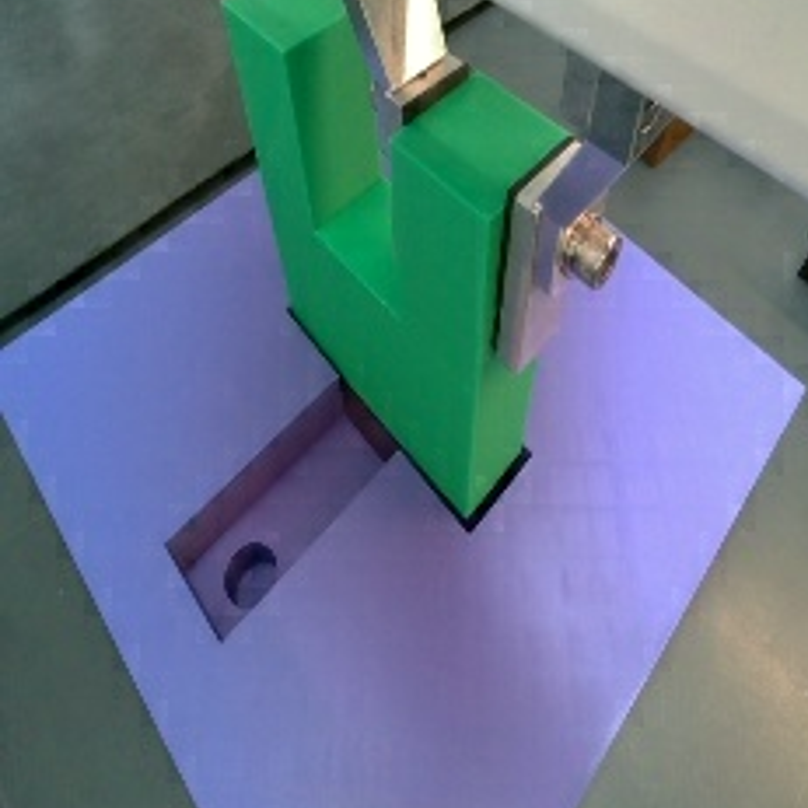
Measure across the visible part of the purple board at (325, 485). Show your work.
Real size: about 24.3 cm
Endpoints: (40, 328), (653, 666)
Size in the image = sqrt((653 - 40)^2 + (666 - 328)^2) = 700 px
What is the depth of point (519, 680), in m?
0.166
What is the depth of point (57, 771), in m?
0.198
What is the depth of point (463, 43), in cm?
41.1
